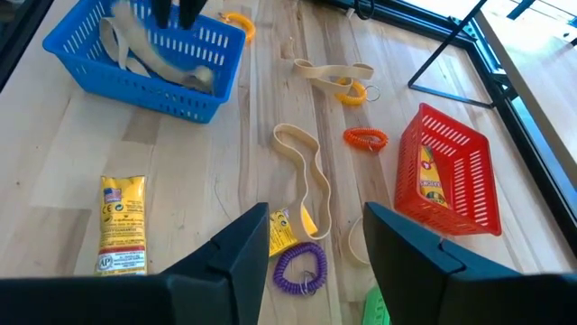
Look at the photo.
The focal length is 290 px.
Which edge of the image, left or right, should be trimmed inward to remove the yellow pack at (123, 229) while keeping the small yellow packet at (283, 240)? left
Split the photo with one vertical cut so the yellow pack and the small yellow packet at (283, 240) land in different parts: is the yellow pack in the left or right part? left
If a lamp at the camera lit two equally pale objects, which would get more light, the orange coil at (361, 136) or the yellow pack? the yellow pack
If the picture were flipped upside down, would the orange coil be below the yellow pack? yes
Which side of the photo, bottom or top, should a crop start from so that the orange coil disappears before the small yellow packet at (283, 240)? top
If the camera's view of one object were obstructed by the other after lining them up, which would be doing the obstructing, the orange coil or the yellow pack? the yellow pack
